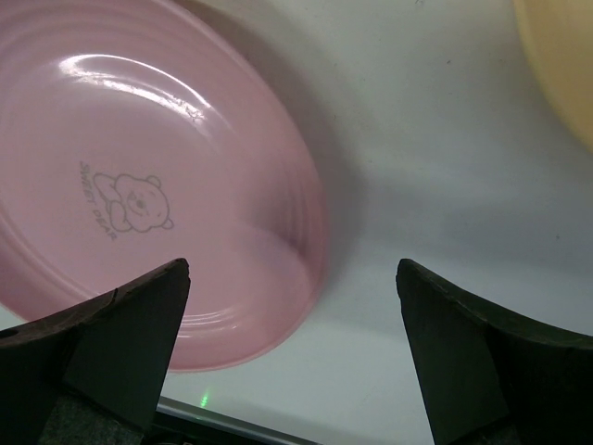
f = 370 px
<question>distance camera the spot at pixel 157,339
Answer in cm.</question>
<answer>Roughly 11.6 cm from the viewpoint.</answer>
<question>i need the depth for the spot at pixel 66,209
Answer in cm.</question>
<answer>19.2 cm from the camera.</answer>
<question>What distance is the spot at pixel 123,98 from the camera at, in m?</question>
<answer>That's 0.154 m.</answer>
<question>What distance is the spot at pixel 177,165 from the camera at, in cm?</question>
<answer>16.8 cm from the camera.</answer>
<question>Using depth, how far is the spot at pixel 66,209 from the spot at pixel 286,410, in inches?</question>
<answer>~7.9 in</answer>
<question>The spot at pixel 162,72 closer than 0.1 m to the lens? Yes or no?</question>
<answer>no</answer>
